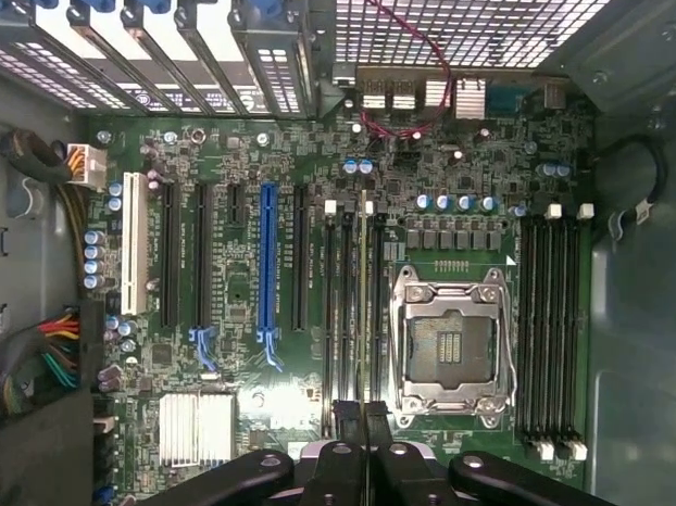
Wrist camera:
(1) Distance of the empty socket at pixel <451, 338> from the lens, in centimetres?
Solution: That's 27.1 centimetres.
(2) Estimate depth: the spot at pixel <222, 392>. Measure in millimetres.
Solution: It's roughly 271 millimetres from the lens.
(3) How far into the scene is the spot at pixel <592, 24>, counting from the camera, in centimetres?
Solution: Depth: 18.6 centimetres.
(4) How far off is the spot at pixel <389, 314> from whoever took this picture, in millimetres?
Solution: It's 270 millimetres away.
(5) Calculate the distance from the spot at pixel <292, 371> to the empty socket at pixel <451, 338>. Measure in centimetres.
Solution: approx 10.3 centimetres
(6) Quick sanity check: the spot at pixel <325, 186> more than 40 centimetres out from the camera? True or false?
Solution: False.
